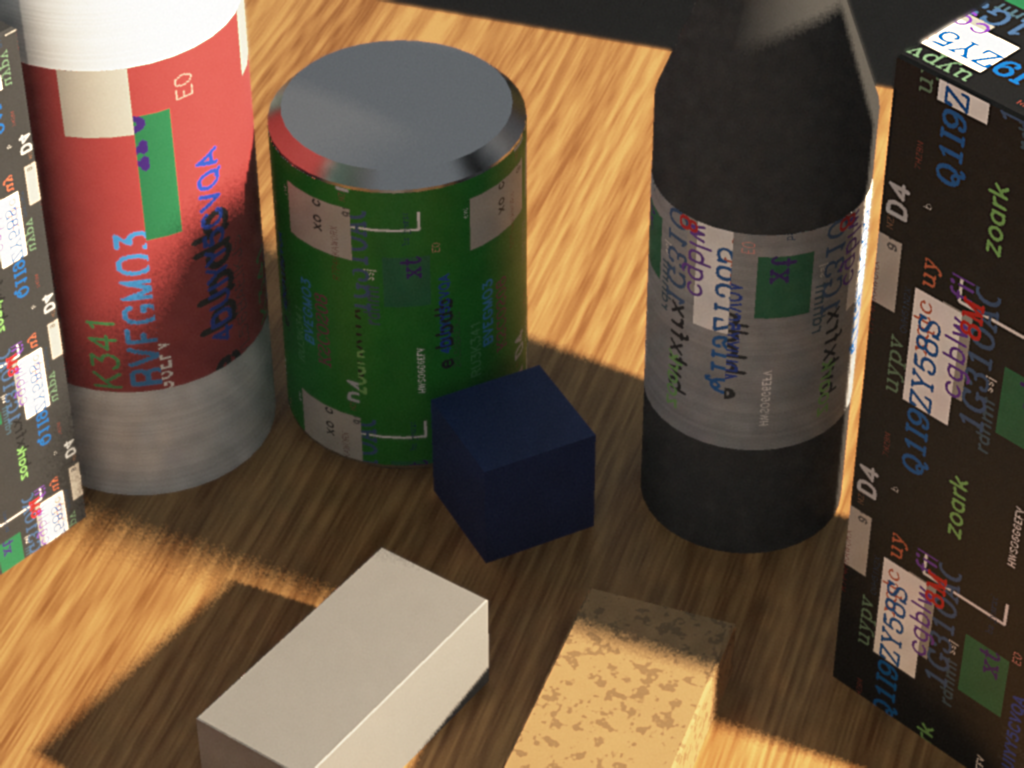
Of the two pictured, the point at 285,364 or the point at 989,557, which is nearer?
the point at 989,557

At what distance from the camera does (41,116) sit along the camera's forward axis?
0.718 m

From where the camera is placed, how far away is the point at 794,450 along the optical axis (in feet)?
2.488

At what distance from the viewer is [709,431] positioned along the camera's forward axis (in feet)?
2.476

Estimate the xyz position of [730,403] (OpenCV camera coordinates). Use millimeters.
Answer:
(61, 5, 746)

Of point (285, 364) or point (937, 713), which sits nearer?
point (937, 713)

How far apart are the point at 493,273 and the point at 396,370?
4.0 cm

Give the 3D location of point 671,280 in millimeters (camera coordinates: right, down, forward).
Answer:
(43, -28, 733)

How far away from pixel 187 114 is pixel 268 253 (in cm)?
17.1

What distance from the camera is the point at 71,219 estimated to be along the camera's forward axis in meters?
0.738

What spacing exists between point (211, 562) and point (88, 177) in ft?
0.402

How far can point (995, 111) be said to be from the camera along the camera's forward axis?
597 millimetres

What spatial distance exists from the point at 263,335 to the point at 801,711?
0.647 feet

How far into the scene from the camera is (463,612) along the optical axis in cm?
71.8

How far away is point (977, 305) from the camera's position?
0.630 meters

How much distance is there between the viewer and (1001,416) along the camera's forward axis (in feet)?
2.106

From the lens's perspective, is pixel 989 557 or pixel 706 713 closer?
pixel 989 557
